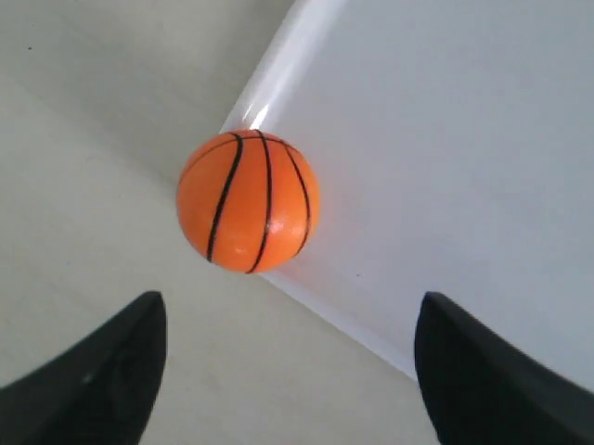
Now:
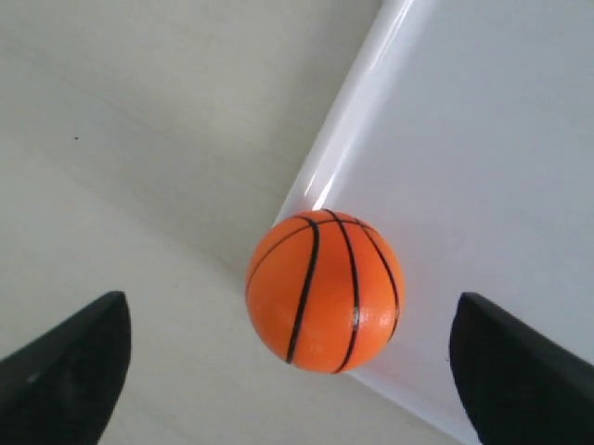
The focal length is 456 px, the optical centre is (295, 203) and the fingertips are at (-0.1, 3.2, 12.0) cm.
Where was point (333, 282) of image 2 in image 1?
[250, 191]
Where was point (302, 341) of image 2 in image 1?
[219, 242]
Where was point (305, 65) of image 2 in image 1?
out of view
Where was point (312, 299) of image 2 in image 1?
[230, 205]
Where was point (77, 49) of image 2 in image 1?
out of view
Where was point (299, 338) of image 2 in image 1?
[217, 239]
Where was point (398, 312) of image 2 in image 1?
[310, 225]
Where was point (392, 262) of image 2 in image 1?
[308, 180]
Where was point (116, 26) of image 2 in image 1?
out of view
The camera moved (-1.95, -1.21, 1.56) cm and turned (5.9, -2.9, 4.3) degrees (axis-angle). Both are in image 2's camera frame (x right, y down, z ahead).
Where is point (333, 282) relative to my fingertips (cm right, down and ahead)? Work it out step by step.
Match in image 1: (250, 191)
Lens distortion: small
With the camera's turn undone = (250, 191) rotated by (-5.9, 2.9, -4.3) degrees = (274, 240)
Shift in x = 274 - 333 = -59 px
Pixels from centre = 274 - 295 = -21 px
Depth = (focal length * move right - pixels from centre * move ahead) / shift = (456 * (-1.95) - (-21) * 1.56) / (-59) = (-889.2 - (-32.76)) / (-59) = -856.44 / (-59) = 14.5 cm
Right of the camera = (x - centre x) * depth / focal length = (333 - 295) * 14.5 / 456 = 1.2 cm
Down from the camera = (y - centre y) * depth / focal length = (282 - 203) * 14.5 / 456 = 2.5 cm
Offset = (right, down, depth) - fingertips = (1.2, 2.5, 14.5) - (-0.1, 3.2, 12.0) = (1.3, -0.7, 2.5) cm
Between the fingers? no
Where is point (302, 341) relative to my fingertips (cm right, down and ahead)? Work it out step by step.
Match in image 1: (219, 242)
Lens distortion: small
With the camera's turn undone = (219, 242) rotated by (-5.9, 2.9, -4.3) degrees = (247, 294)
Shift in x = 247 - 302 = -55 px
Pixels from centre = 247 - 295 = -48 px
Depth = (focal length * move right - pixels from centre * move ahead) / shift = (456 * (-1.95) - (-48) * 1.56) / (-55) = (-889.2 - (-74.88)) / (-55) = -814.32 / (-55) = 14.8 cm
Right of the camera = (x - centre x) * depth / focal length = (302 - 295) * 14.8 / 456 = 0.2 cm
Down from the camera = (y - centre y) * depth / focal length = (341 - 203) * 14.8 / 456 = 4.5 cm
Offset = (right, down, depth) - fingertips = (0.2, 4.5, 14.8) - (-0.1, 3.2, 12.0) = (0.3, 1.3, 2.8) cm
Between the fingers? no
